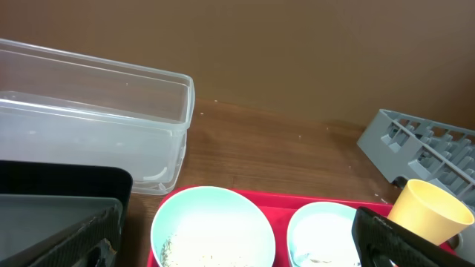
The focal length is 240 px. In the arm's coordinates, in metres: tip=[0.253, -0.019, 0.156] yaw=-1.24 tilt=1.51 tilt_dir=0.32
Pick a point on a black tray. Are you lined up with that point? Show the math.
Black tray: pixel (60, 182)
Spot straight below the gripper: below the image
Gap right in the image ≈ -0.164 m
Gap up in the image ≈ 0.137 m
Image right, in the arm's axes = (cos(yaw), sin(yaw)) = (cos(-1.24), sin(-1.24)) = (0.325, -0.946)
Image up, in the arm's axes = (-sin(yaw), cos(yaw)) = (0.946, 0.325)
Move = gap right * image right + gap up * image up = -0.164 * (0.325, -0.946) + 0.137 * (0.946, 0.325) = (0.076, 0.200) m
Goal = tip + move = (0.253, -0.019) + (0.076, 0.200) = (0.329, 0.181) m
Length of the move = sqrt(0.076^2 + 0.200^2) = 0.214 m
Lined up (within 0.02 m)? 0.214 >= 0.02, so no
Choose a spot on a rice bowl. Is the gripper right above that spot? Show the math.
Rice bowl: pixel (211, 223)
Spot straight below the gripper: below the image
Gap right in the image ≈ 0.011 m
Gap up in the image ≈ 0.130 m
Image right, in the arm's axes = (cos(yaw), sin(yaw)) = (cos(-1.24), sin(-1.24)) = (0.325, -0.946)
Image up, in the arm's axes = (-sin(yaw), cos(yaw)) = (0.946, 0.325)
Move = gap right * image right + gap up * image up = 0.011 * (0.325, -0.946) + 0.130 * (0.946, 0.325) = (0.127, 0.032) m
Goal = tip + move = (0.253, -0.019) + (0.127, 0.032) = (0.380, 0.013) m
Length of the move = sqrt(0.127^2 + 0.032^2) = 0.131 m
Lined up (within 0.02 m)? 0.131 >= 0.02, so no
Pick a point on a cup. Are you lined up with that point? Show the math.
Cup: pixel (430, 211)
Spot straight below the gripper: below the image
Gap right in the image ≈ 0.265 m
Gap up in the image ≈ 0.140 m
Image right, in the arm's axes = (cos(yaw), sin(yaw)) = (cos(-1.24), sin(-1.24)) = (0.325, -0.946)
Image up, in the arm's axes = (-sin(yaw), cos(yaw)) = (0.946, 0.325)
Move = gap right * image right + gap up * image up = 0.265 * (0.325, -0.946) + 0.140 * (0.946, 0.325) = (0.219, -0.205) m
Goal = tip + move = (0.253, -0.019) + (0.219, -0.205) = (0.472, -0.224) m
Length of the move = sqrt(0.219^2 + (-0.205)^2) = 0.300 m
Lined up (within 0.02 m)? 0.300 >= 0.02, so no
